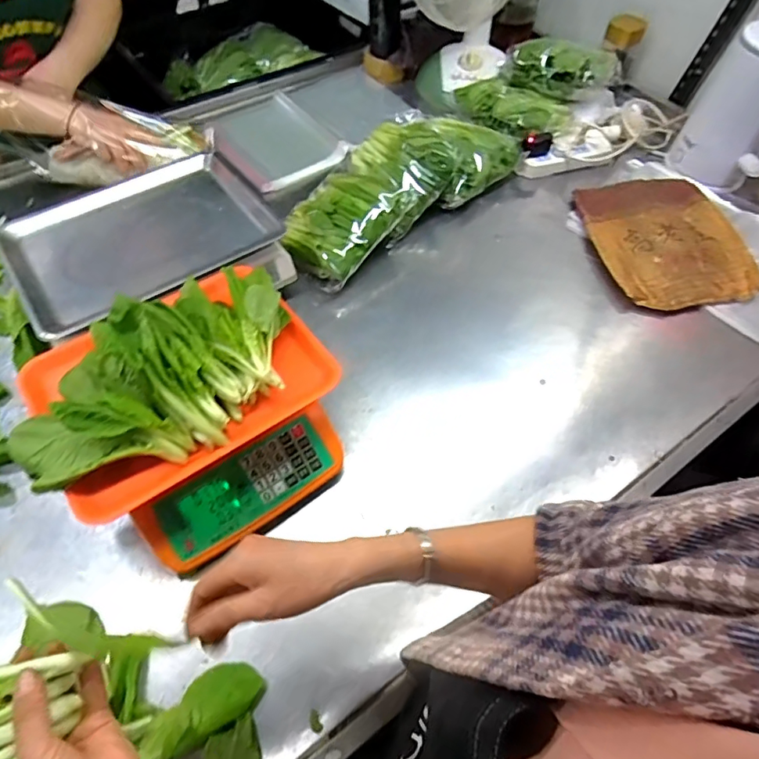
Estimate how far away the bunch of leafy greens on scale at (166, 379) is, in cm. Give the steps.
Edge pixels: (7, 449), (278, 374)
Physical span ≈ 28.9 cm
Span in pixels = √((278 − 7)² + (449 − 374)²) = 281 px
Focal length ≈ 510 px
Distance = focal length × physical span / span in pixels = 510 × 28.9 / 281 = 52.5 cm
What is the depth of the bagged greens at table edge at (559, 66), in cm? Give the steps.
Edge pixels: (507, 52), (617, 78)
Physical span ≈ 21.6 cm
Span in pixels = √((617 − 507)² + (78 − 52)²) = 113 px
Distance = focal length × physical span / span in pixels = 510 × 21.6 / 113 = 97.5 cm
